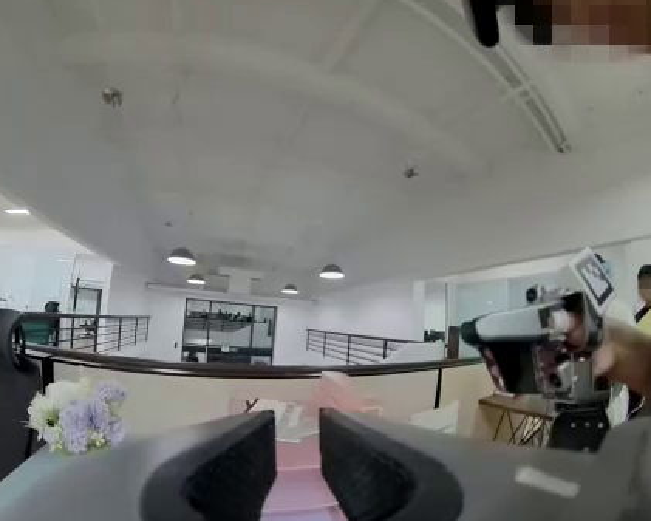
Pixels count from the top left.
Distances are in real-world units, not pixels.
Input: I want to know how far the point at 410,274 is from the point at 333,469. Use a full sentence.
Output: A string stretched from the point at 410,274 to the point at 333,469 would measure 466 centimetres.
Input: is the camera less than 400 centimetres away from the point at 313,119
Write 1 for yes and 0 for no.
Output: 1
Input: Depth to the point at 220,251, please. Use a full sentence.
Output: The point at 220,251 has a depth from the camera of 558 centimetres.
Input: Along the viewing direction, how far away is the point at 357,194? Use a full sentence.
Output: The camera's distance to the point at 357,194 comes out to 404 centimetres.
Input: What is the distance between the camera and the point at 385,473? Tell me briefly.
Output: The point at 385,473 sits 6 centimetres from the camera.
